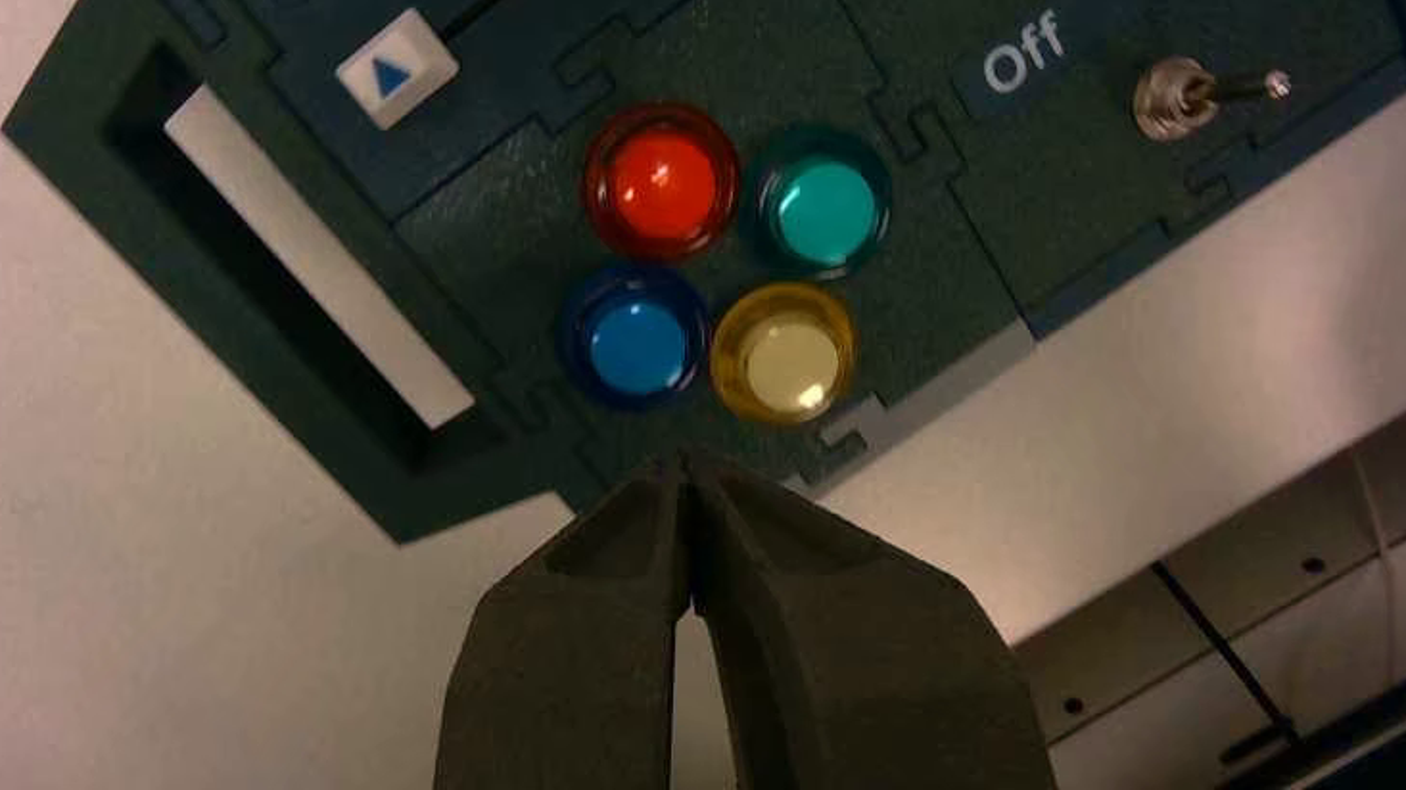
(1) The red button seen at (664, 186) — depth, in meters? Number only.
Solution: 0.162
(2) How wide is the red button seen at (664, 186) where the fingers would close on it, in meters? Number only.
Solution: 0.031
